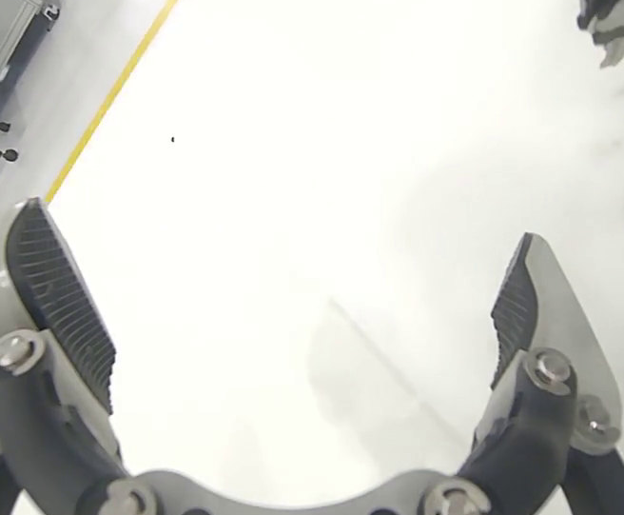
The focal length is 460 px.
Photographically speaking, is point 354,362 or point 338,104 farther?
point 338,104

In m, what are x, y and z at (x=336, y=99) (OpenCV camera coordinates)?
(0.012, -0.078, 0.219)

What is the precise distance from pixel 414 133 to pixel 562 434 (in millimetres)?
142

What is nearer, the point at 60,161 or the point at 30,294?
the point at 30,294

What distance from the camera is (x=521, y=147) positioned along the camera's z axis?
16.6cm

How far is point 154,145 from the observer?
0.986 feet

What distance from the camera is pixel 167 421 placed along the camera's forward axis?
0.243 meters

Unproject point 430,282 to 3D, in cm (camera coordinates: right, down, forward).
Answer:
(4.6, 0.9, 17.8)

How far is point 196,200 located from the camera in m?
0.264

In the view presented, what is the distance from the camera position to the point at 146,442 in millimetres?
249

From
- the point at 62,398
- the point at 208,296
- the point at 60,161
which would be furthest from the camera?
the point at 60,161

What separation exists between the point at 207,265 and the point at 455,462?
0.152 m

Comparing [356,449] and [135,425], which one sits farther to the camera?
[135,425]

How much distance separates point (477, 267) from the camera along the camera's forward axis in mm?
168

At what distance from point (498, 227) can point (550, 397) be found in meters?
0.096

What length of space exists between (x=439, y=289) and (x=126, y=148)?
250mm

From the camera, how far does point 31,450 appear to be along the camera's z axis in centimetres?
6.6

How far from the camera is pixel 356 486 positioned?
7.12 inches

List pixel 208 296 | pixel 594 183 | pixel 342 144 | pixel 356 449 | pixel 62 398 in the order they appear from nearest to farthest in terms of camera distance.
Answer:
pixel 62 398 → pixel 594 183 → pixel 356 449 → pixel 342 144 → pixel 208 296

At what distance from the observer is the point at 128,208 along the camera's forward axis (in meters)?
0.302

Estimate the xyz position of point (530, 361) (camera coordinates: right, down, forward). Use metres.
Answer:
(0.041, 0.020, 0.088)

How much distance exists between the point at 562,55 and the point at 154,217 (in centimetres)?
23.3

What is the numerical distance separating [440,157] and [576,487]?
129 mm
